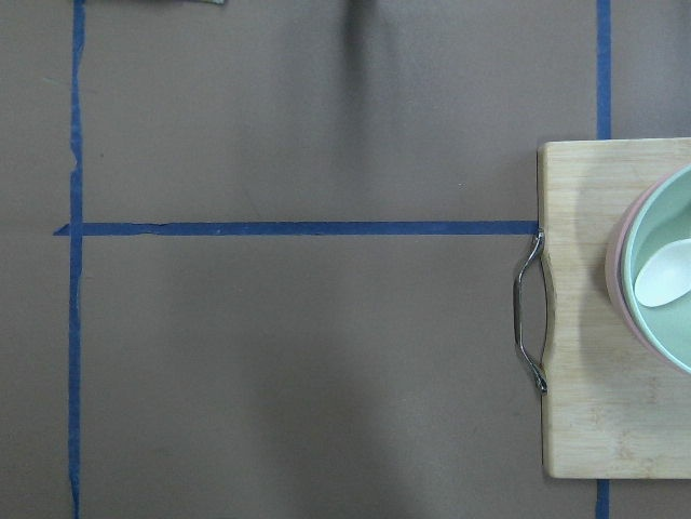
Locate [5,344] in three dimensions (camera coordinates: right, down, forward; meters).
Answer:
(-0.271, 0.069, 0.395)

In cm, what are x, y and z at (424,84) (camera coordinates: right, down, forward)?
(5.9, -13.0, 37.6)

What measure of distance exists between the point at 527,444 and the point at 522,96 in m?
0.258

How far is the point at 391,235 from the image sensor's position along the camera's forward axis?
1.237 ft

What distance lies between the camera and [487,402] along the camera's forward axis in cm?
37.2

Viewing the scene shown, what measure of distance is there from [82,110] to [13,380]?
8.66 inches

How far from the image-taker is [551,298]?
0.361 meters

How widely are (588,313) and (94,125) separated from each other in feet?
1.304

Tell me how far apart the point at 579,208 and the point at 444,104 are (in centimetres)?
12.3

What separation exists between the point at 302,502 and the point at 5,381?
0.832 feet

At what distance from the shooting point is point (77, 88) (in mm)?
392

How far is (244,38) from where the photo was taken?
0.385 m

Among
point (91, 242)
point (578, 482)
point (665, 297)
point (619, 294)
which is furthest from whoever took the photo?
point (91, 242)

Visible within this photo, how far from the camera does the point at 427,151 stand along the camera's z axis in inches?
14.79

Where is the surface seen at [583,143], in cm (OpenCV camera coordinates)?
(16.8, -8.1, 35.3)

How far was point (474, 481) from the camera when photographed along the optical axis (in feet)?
1.221

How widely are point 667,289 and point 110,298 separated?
0.398 metres

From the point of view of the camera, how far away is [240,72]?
385mm

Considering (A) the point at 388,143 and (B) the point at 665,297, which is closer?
(B) the point at 665,297

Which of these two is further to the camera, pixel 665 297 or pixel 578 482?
pixel 578 482

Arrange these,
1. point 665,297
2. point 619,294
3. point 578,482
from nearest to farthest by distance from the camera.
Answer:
point 619,294 → point 665,297 → point 578,482

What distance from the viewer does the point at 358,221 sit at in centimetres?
37.9

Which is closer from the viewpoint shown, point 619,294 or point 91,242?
point 619,294
